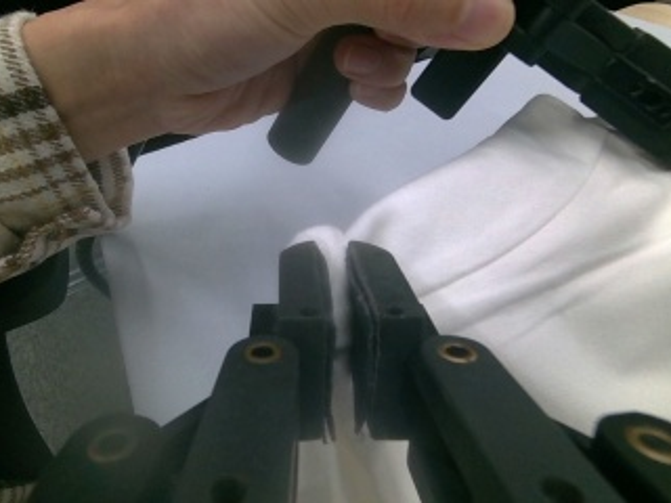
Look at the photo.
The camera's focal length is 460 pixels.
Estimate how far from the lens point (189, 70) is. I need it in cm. Around 14.5 cm
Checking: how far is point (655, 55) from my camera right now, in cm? Around 13.9 cm
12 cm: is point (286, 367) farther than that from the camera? Nope
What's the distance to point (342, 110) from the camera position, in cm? Around 18.9 cm
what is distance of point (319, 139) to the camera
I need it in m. Around 0.195 m
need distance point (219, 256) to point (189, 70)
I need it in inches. Around 5.6 in
